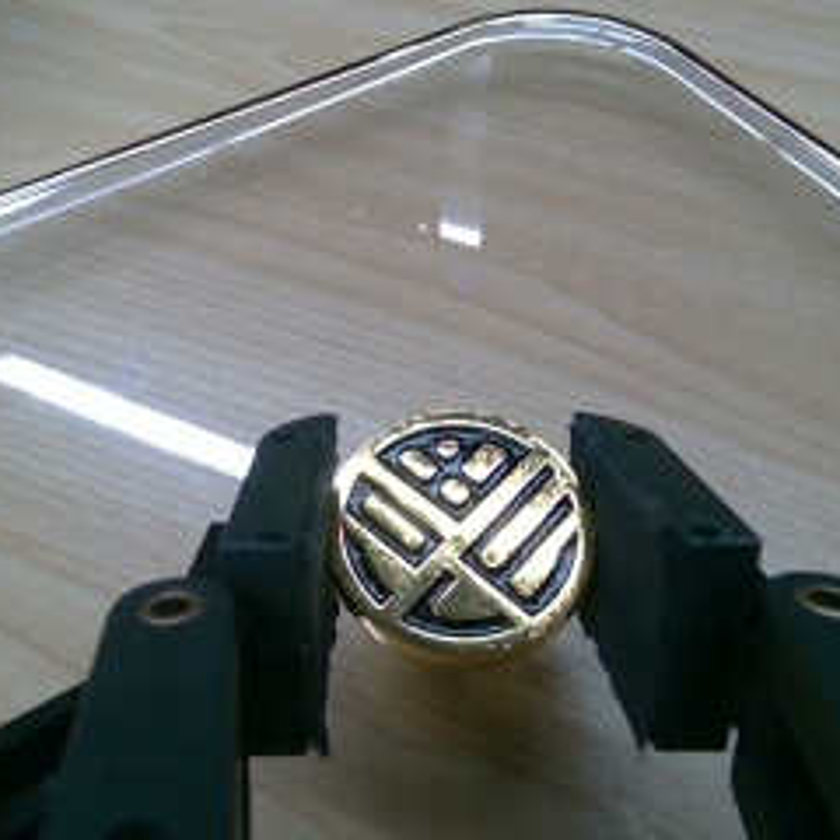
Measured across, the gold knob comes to 1.1 in.
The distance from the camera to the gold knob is 3.3 in.
